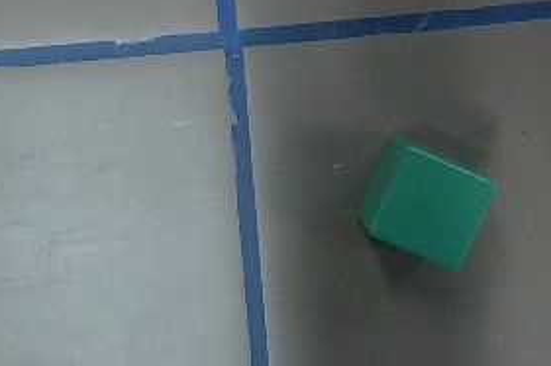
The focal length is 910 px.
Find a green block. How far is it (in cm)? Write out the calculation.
Position in the image: (424, 204)
Edge pixels: (374, 181), (479, 228)
Size in pixels = sqrt((479 - 374)**2 + (228 - 181)**2) = 115 px
True size ~ 5.7 cm
Depth = focal length * true size / size in pixels = 910 * 5.7 / 115 = 45.1 cm
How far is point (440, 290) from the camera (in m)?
0.50
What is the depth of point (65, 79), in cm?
49.6
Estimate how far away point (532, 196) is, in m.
0.50
